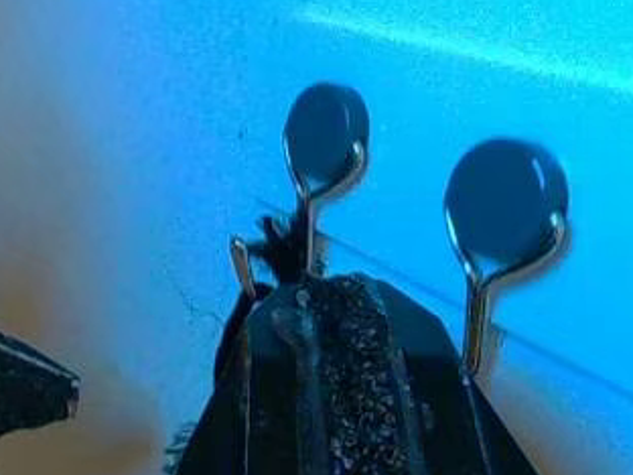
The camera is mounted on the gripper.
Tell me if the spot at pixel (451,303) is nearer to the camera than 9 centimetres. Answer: No.
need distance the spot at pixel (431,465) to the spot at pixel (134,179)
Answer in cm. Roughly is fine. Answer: 13 centimetres.
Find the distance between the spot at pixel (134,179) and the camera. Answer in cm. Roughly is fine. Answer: 19 centimetres.
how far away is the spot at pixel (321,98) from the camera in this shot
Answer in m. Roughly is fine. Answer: 0.15 metres.
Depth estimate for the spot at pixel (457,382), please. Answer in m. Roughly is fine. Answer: 0.09 metres.
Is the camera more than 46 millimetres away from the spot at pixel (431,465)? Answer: Yes.
